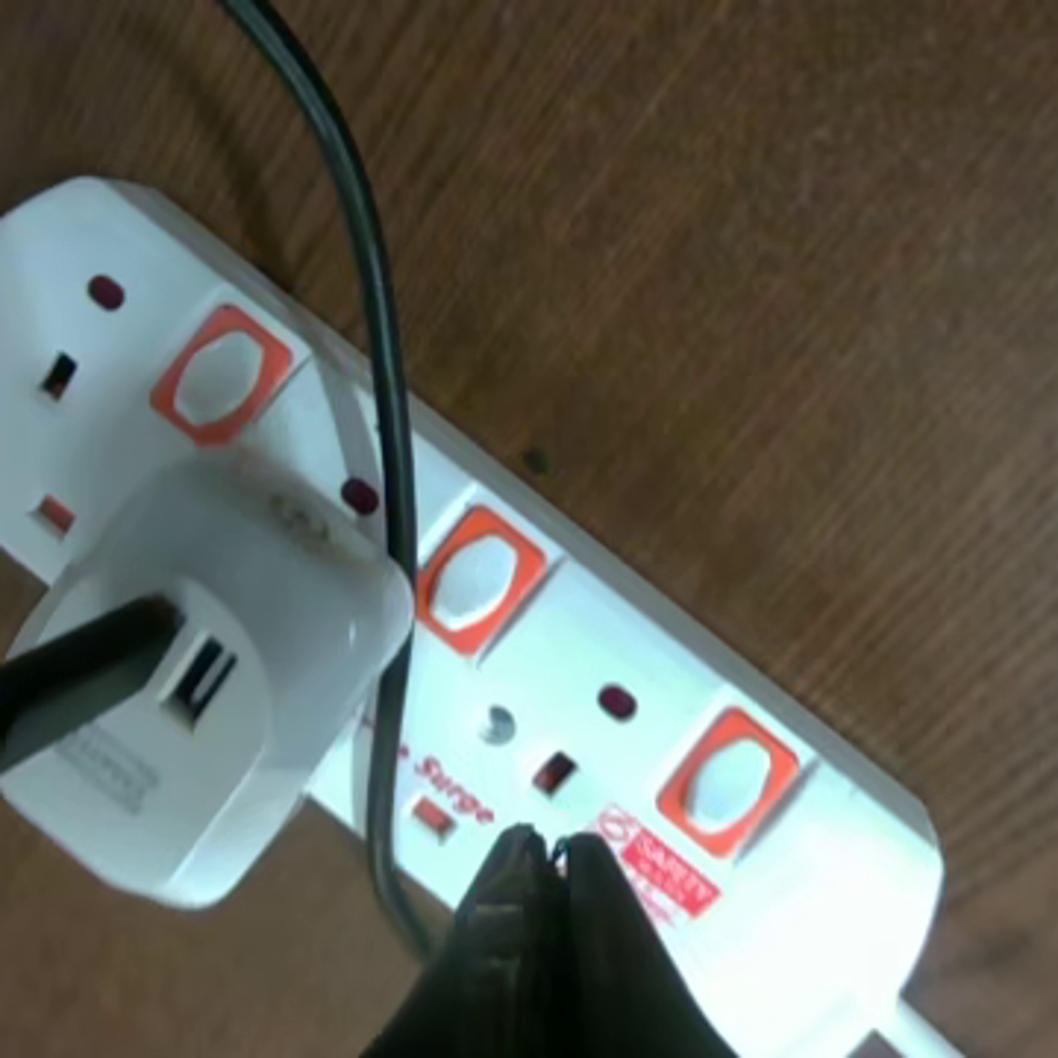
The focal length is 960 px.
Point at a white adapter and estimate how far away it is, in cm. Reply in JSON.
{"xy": [163, 792], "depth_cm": 13.7}
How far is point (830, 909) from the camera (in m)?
0.159
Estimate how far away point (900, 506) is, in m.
0.168
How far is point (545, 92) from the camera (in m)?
0.164
